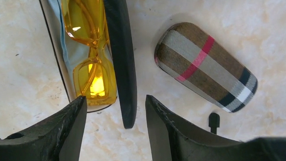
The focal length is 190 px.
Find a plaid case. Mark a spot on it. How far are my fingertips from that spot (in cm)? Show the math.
Where the fingertips would meet: at (116, 99), depth ~ 14.9 cm
Plaid case: at (204, 67), depth ~ 21.1 cm
Forward = object depth - fingertip depth = 21.1 - 14.9 = 6.2 cm
Right of the fingertips ~ 9.7 cm
Down from the fingertips ~ -2.8 cm
Straight-line distance = sqrt(forward**2 + right**2 + down**2) = sqrt(6.2**2 + 9.7**2 + (-2.8)**2) = 11.8 cm
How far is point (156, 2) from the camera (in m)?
0.21
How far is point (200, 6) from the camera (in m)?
0.22
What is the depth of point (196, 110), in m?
0.28
